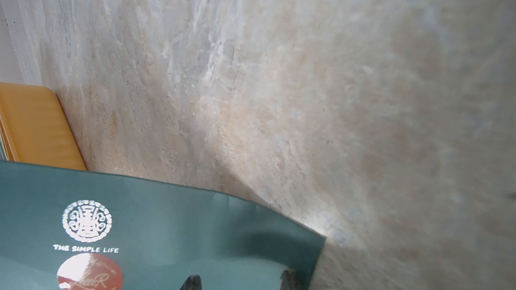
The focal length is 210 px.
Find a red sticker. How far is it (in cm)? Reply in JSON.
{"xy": [90, 278], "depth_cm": 11.5}
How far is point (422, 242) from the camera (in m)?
0.06
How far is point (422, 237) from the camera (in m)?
0.06
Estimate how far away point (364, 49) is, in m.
0.06
